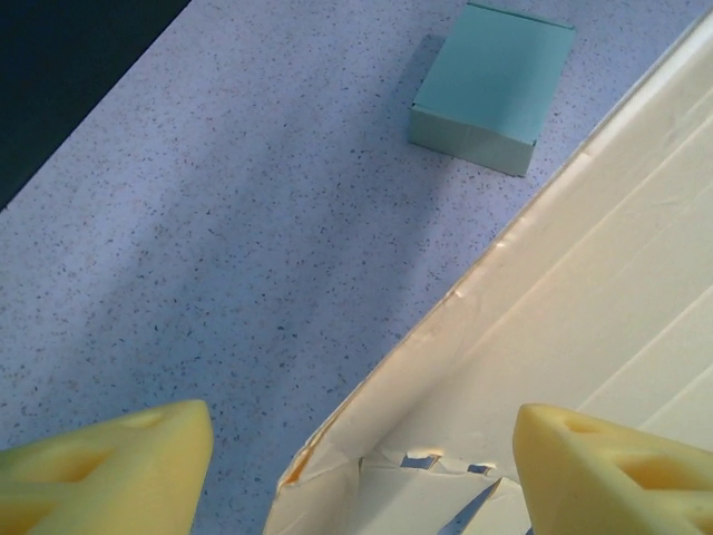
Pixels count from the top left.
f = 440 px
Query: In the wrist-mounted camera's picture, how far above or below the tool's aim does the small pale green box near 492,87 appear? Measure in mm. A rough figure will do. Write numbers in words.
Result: Forty-three millimetres up
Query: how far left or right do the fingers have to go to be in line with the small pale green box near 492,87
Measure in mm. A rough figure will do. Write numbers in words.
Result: One hundred six millimetres right
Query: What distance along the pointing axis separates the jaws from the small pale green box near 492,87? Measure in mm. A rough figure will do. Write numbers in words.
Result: Three hundred twenty-two millimetres
